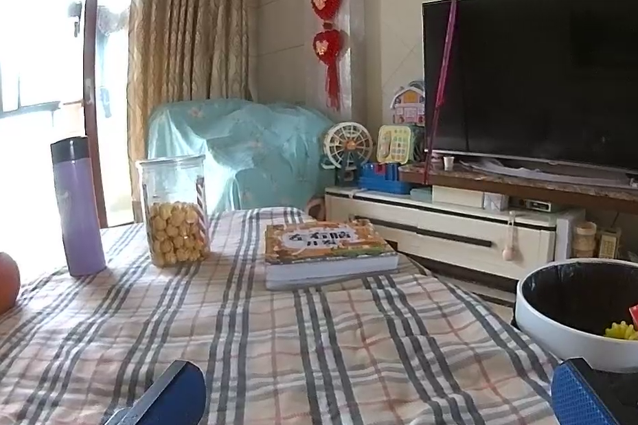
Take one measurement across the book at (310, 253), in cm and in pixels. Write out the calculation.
Physical span ≈ 15.7 cm
Edge pixels: (264, 257), (391, 247)
Span in pixels = sqrt((391 - 264)^2 + (257 - 247)^2) = 127 px
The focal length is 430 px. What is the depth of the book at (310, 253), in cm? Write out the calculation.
Depth = focal length * physical span / span in pixels = 430 * 15.7 / 127 = 53.2 cm
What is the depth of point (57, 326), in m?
0.345
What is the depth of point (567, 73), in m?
1.402
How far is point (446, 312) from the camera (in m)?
0.388
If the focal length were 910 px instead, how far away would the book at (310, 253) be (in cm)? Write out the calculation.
Depth = focal length * physical span / span in pixels = 910 * 15.7 / 127 = 112.5 cm
